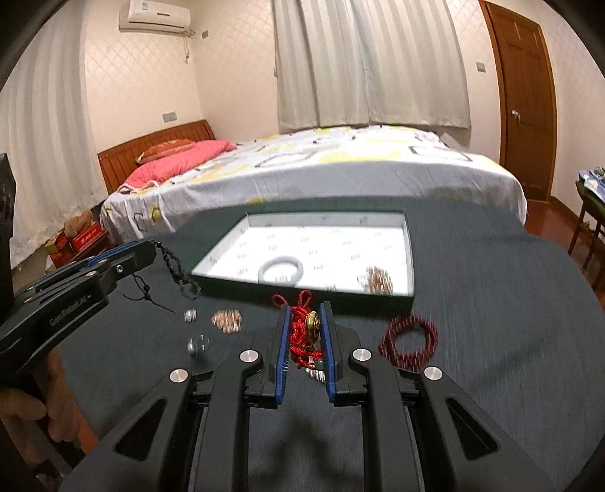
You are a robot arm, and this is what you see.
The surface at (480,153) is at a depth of 149.1cm.
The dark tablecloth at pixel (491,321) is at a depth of 19.9cm.
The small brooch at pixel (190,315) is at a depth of 29.3cm.
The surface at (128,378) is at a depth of 20.6cm.
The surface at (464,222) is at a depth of 39.4cm.
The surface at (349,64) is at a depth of 136.7cm.
